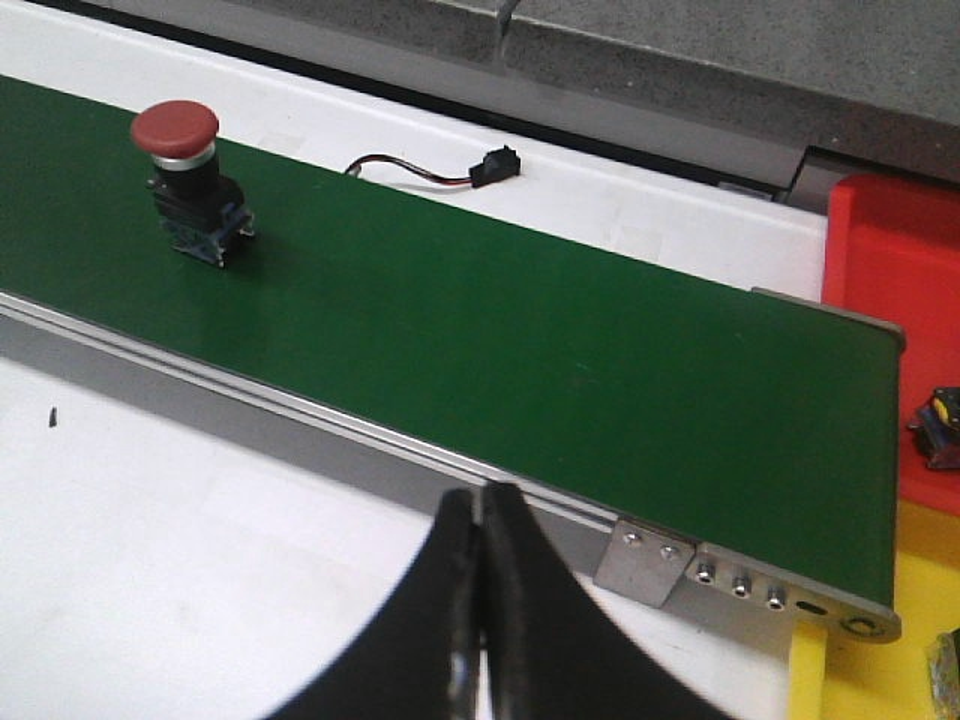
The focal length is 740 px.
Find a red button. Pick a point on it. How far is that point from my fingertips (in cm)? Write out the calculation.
Where the fingertips would meet: pixel (493, 545), depth: about 11.7 cm
Red button: pixel (174, 128), depth: about 32.5 cm
Ahead = object depth - fingertip depth = 32.5 - 11.7 = 20.8 cm
Right of the fingertips: about -13.4 cm
Down from the fingertips: about -12.6 cm
Total distance = sqrt(ahead^2 + right^2 + down^2) = sqrt(20.8^2 + (-13.4)^2 + (-12.6)^2) = 27.8 cm
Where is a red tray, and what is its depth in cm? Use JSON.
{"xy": [891, 269], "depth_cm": 50.0}
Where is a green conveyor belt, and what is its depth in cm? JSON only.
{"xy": [722, 413], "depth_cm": 34.2}
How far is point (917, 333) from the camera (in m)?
0.47
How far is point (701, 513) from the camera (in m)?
0.31
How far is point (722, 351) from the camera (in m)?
0.36
